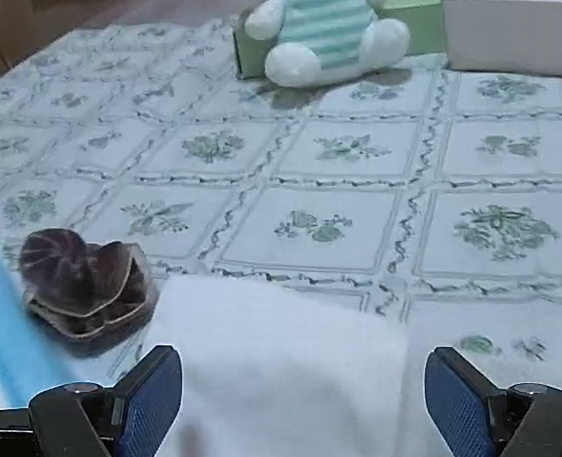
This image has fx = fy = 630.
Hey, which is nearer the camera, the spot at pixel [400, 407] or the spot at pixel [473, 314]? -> When the spot at pixel [400, 407] and the spot at pixel [473, 314] are compared by distance to the camera, the closer is the spot at pixel [400, 407].
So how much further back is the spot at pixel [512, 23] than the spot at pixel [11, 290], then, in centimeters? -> The spot at pixel [512, 23] sits deeper in the scene than the spot at pixel [11, 290], by 13.8cm.
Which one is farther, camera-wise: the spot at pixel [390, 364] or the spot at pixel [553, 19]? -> Measured from the camera, the farther of the spot at pixel [390, 364] and the spot at pixel [553, 19] is the spot at pixel [553, 19].
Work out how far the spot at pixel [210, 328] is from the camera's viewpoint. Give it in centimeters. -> Along the camera's viewing axis, the spot at pixel [210, 328] is 19.3cm out.
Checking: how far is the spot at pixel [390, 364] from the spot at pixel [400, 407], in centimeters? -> The distance separating the spot at pixel [390, 364] and the spot at pixel [400, 407] is roughly 1.3cm.
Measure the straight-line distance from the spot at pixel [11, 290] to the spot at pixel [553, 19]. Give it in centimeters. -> Taking depth into account, the spot at pixel [11, 290] and the spot at pixel [553, 19] are 38.9cm apart.
